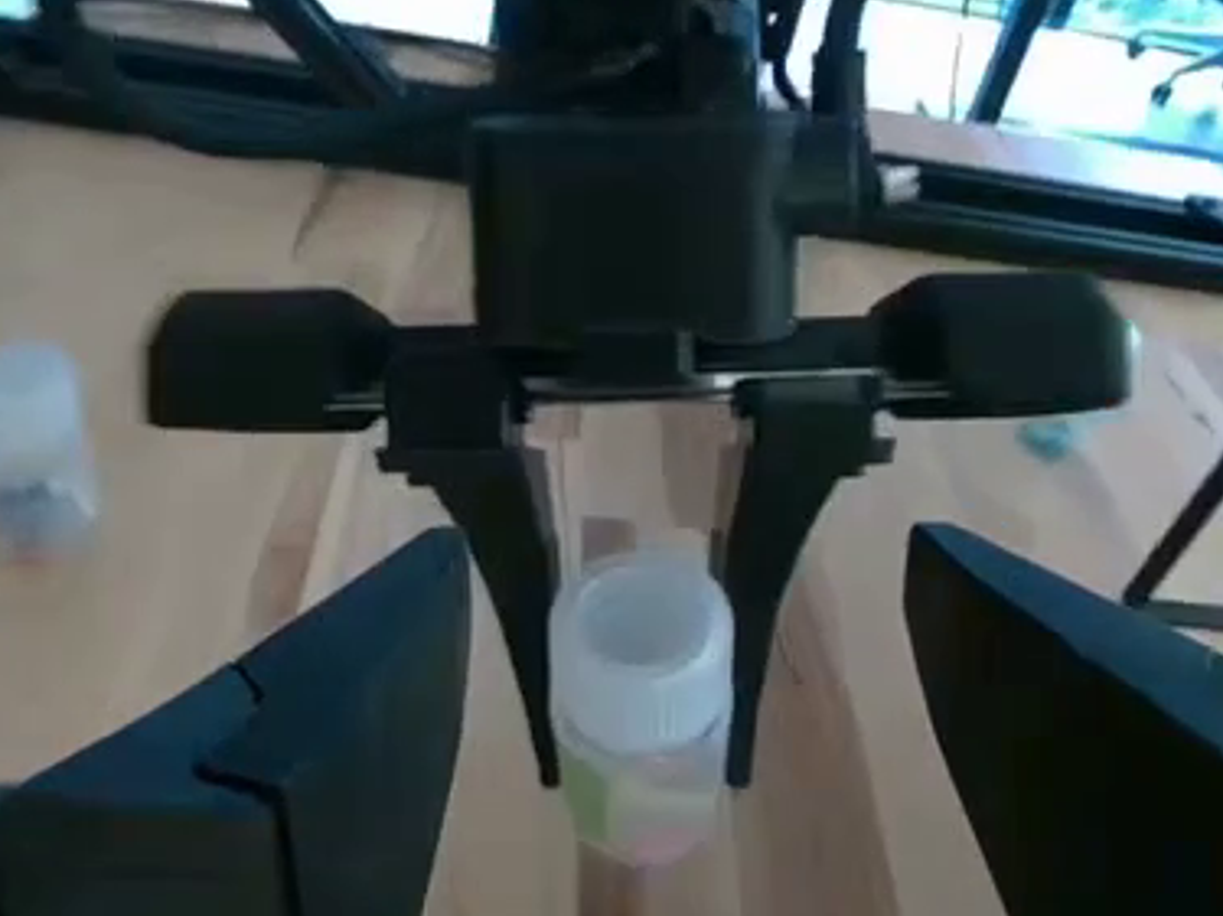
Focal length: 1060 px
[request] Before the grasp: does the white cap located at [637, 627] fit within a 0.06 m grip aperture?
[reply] yep
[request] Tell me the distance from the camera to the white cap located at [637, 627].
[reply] around 0.189 m
